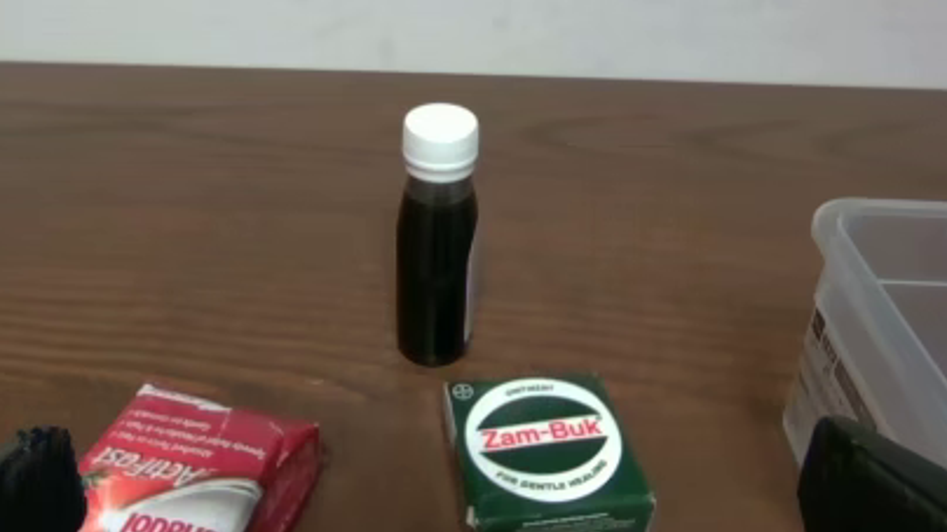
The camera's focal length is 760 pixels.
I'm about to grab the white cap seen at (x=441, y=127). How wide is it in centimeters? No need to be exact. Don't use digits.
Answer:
three centimetres
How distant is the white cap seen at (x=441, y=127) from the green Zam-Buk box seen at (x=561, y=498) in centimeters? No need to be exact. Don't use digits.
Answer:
fourteen centimetres
